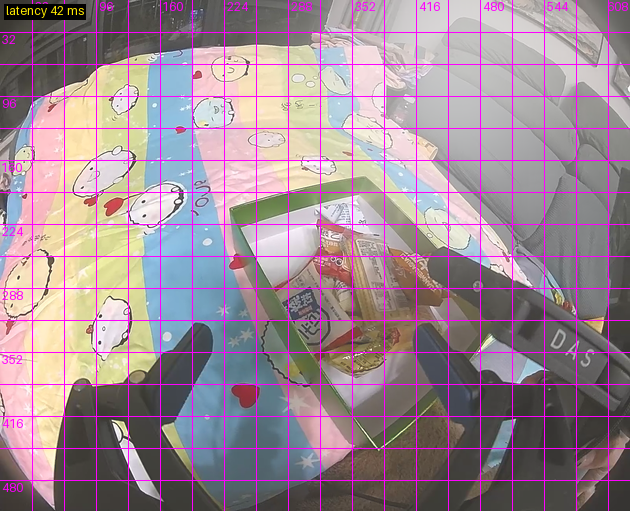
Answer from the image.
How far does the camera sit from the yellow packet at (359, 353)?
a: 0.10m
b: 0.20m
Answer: b
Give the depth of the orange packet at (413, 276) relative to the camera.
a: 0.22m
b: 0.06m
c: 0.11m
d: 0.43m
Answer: a
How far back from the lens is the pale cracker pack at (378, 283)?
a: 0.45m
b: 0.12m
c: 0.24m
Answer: c
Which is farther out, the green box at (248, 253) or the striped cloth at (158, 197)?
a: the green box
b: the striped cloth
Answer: b
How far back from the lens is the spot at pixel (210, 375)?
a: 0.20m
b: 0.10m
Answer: a
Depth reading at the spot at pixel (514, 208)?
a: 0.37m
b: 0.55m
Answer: b
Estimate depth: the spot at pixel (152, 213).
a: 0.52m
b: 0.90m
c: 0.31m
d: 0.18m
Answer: c
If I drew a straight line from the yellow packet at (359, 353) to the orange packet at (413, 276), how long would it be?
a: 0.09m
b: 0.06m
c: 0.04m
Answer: a
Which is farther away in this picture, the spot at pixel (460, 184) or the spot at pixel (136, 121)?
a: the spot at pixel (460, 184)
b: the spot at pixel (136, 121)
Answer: a
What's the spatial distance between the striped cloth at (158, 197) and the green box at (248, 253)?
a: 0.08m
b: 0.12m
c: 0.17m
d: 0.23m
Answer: d
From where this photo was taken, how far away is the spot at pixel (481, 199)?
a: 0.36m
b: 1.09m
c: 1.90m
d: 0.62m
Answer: d
